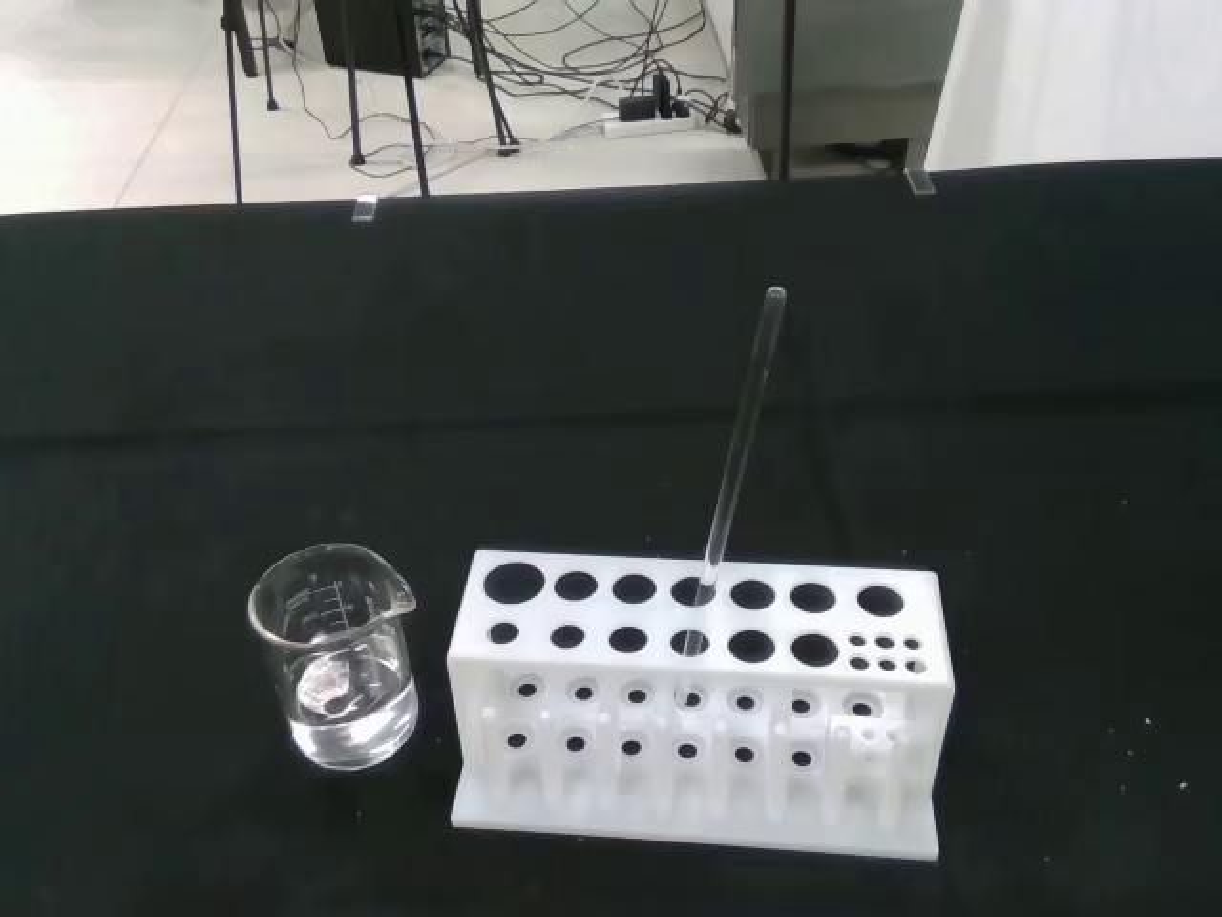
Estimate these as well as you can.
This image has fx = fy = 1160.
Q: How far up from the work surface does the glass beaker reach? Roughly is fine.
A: ~101 mm
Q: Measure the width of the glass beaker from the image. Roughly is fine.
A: ~61 mm
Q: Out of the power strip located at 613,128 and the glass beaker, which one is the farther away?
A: the power strip
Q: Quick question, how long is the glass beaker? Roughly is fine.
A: ~114 mm
